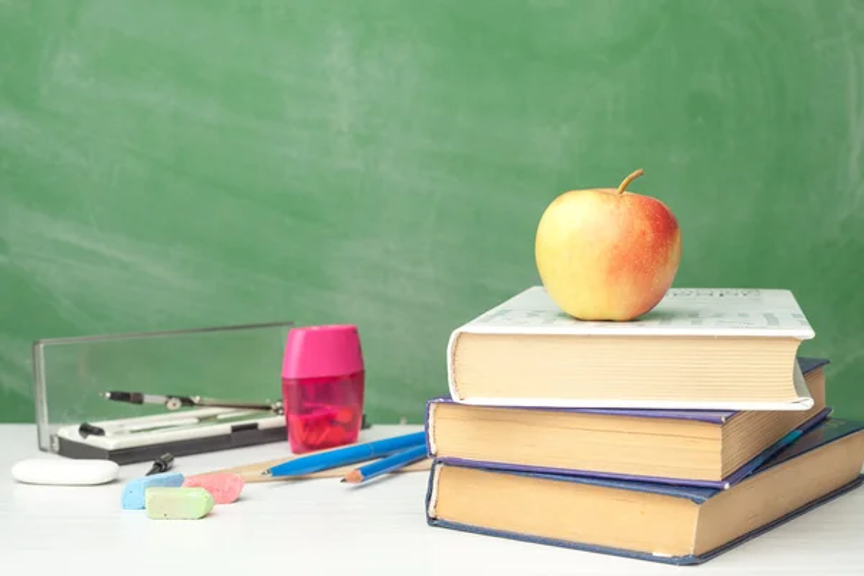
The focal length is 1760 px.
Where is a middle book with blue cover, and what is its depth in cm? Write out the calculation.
Position in the image: (622, 438)
Endpoints: (429, 441), (827, 415)
Apparent size = sqrt((827 - 429)**2 + (441 - 415)**2) = 399 px
Physical size ~ 19.4 cm
Distance = focal length * physical size / apparent size = 1760 * 19.4 / 399 = 85.6 cm
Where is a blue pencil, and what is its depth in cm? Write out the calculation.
Position in the image: (346, 455)
Endpoints: (261, 474), (425, 437)
Apparent size = sqrt((425 - 261)**2 + (474 - 437)**2) = 168 px
Physical size ~ 9.8 cm
Distance = focal length * physical size / apparent size = 1760 * 9.8 / 168 = 102.7 cm
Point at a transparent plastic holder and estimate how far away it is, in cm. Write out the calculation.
Position in the image: (154, 373)
Endpoints: (36, 390), (281, 356)
Apparent size = sqrt((281 - 36)**2 + (390 - 356)**2) = 247 px
Physical size ~ 15.8 cm
Distance = focal length * physical size / apparent size = 1760 * 15.8 / 247 = 112.6 cm
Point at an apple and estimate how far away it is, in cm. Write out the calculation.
Position in the image: (608, 252)
Endpoints: (536, 259), (680, 245)
Apparent size = sqrt((680 - 536)**2 + (259 - 245)**2) = 145 px
Physical size ~ 7.3 cm
Distance = focal length * physical size / apparent size = 1760 * 7.3 / 145 = 88.6 cm
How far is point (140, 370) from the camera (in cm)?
112.6
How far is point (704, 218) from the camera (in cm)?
121.3
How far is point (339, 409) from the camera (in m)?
1.10
